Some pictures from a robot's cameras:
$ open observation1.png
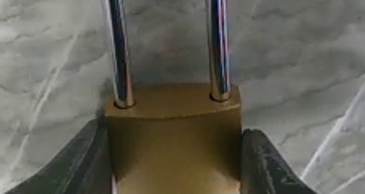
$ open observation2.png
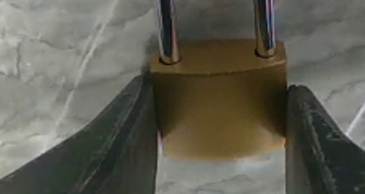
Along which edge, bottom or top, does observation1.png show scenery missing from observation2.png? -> Top
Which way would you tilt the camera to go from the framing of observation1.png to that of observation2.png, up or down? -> Down
